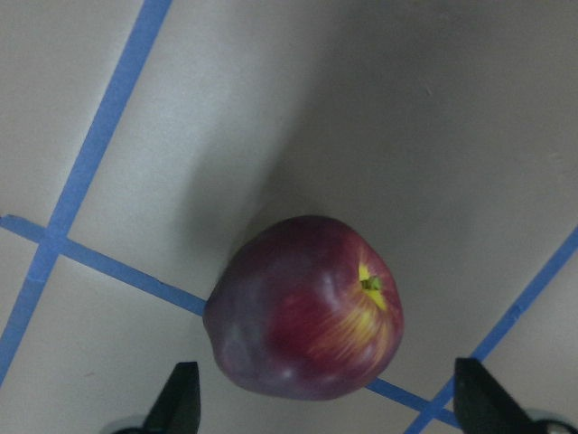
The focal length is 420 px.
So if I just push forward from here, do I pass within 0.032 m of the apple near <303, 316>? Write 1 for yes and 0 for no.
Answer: 1
